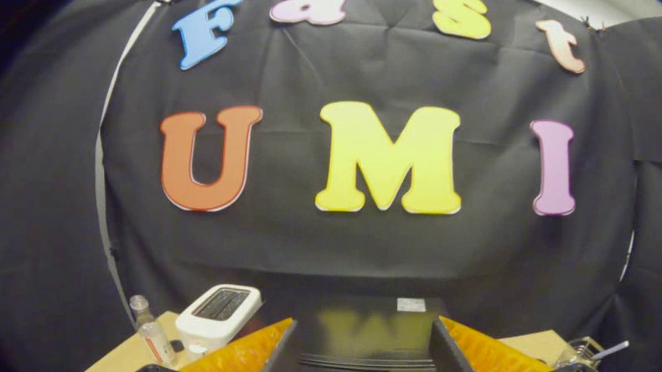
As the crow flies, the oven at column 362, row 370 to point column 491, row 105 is 751 mm.
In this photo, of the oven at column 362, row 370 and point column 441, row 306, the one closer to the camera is the oven at column 362, row 370.
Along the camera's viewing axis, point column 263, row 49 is 695 mm out.
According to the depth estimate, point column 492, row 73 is 617 mm from the camera.
